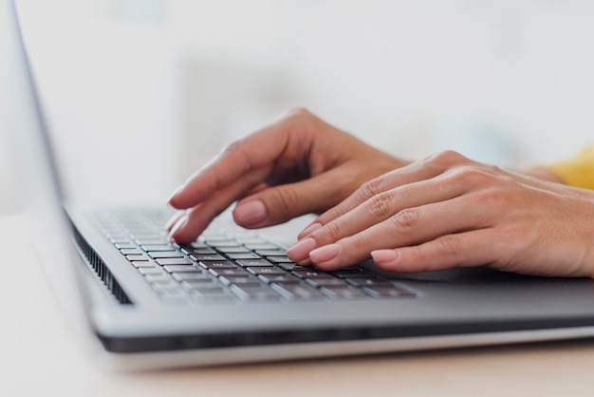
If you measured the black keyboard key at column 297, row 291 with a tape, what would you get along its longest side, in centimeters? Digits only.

1.9

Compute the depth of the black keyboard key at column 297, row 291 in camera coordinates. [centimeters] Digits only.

40.5

